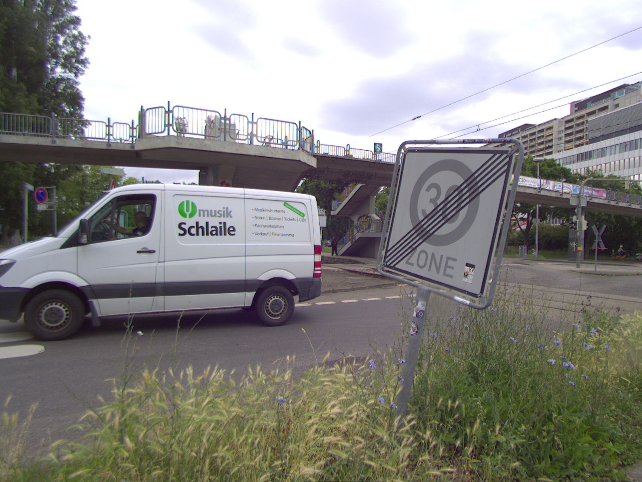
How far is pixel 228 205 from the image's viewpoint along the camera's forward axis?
6781 mm

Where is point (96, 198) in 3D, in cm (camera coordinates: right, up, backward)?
(-331, 60, -596)

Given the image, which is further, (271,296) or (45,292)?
(271,296)

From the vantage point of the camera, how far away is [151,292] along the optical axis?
616 cm

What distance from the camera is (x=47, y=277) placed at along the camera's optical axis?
5632 mm

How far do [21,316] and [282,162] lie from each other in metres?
9.96

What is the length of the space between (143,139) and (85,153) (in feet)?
32.2

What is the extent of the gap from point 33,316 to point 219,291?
98.1 inches

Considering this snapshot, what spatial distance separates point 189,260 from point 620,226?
60.7m

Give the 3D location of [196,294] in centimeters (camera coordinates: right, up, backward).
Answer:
(-200, -83, -648)

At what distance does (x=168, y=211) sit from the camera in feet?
20.8

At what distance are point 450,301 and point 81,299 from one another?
7.56 m

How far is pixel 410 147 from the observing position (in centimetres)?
262

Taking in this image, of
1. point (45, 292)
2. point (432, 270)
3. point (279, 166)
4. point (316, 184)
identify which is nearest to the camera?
point (432, 270)

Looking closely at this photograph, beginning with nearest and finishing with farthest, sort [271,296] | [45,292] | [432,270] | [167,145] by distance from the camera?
[432,270] < [45,292] < [271,296] < [167,145]

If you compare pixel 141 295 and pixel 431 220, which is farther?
pixel 141 295

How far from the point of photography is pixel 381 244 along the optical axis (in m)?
2.79

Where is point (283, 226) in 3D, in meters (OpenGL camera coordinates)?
(-0.66, 0.25, -7.16)

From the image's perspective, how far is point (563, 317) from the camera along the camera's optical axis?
771 cm

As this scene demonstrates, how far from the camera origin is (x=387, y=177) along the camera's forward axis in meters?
26.8

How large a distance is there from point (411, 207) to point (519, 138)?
29.4 inches

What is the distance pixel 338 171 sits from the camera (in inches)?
994

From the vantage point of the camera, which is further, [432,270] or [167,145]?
[167,145]
